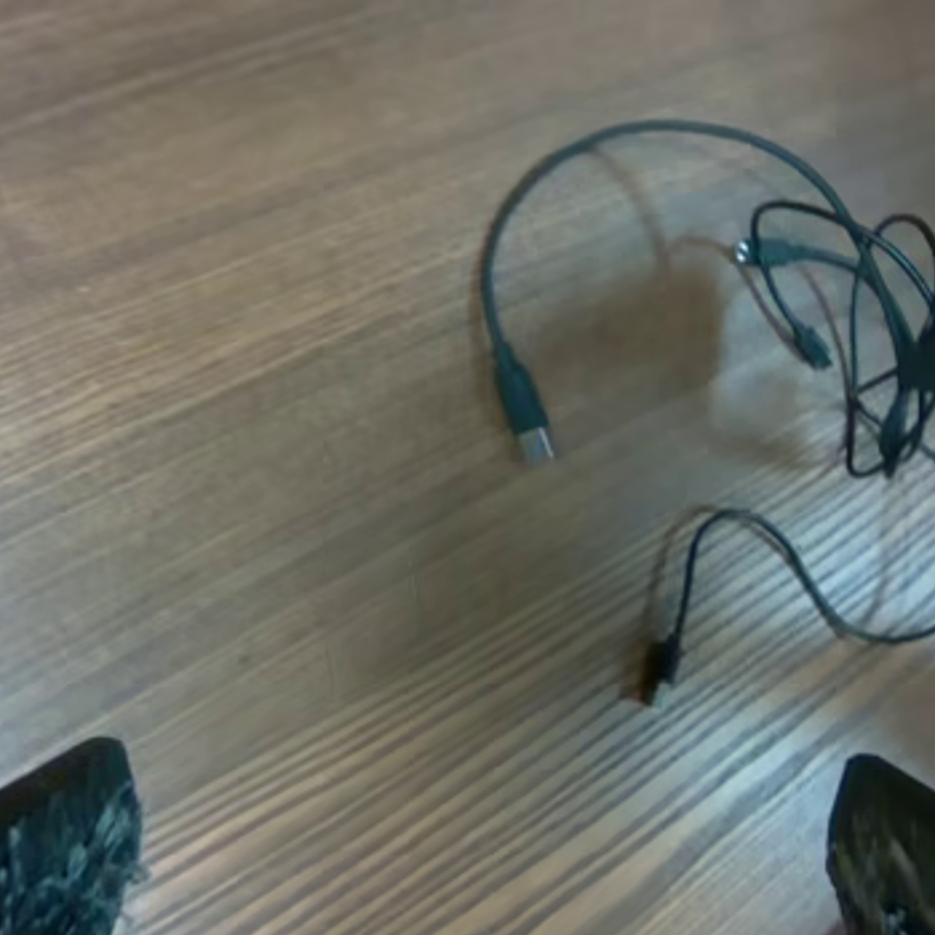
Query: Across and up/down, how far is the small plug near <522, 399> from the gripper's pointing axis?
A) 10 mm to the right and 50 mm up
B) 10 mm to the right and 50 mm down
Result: B
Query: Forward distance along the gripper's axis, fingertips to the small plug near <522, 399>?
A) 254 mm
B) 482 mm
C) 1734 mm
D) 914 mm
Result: A
